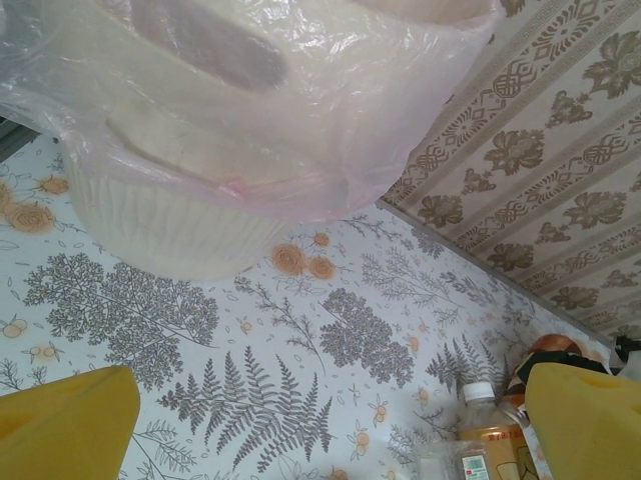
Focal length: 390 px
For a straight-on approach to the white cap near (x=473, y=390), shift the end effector 17 centimeters to the right and 27 centimeters down.
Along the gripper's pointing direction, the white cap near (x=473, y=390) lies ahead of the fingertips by 25 centimeters.
